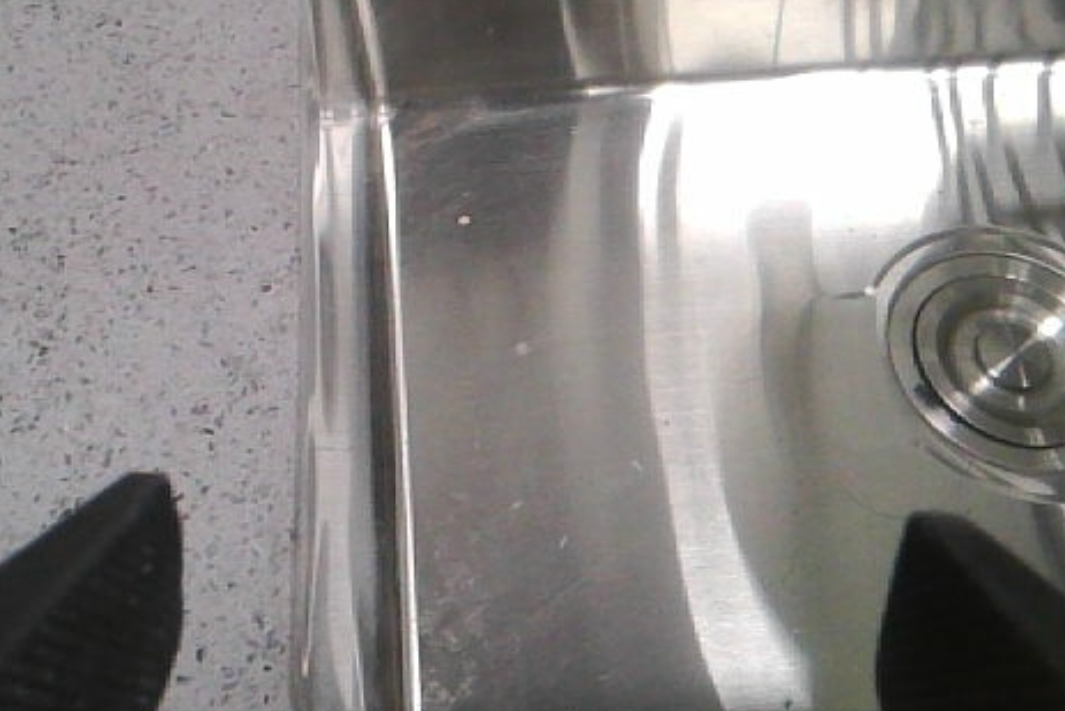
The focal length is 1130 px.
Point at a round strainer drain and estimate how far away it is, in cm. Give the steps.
Position in the image: (1010, 334)
Opposite edges: (997, 231), (1044, 499)
Size in pixels = sqrt((1044 - 997)^2 + (499 - 231)^2) = 272 px
Real size ≈ 12.8 cm
Distance = focal length * real size / size in pixels = 1130 * 12.8 / 272 = 53.2 cm
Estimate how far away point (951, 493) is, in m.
0.474
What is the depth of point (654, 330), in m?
0.504
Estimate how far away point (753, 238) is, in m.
0.533
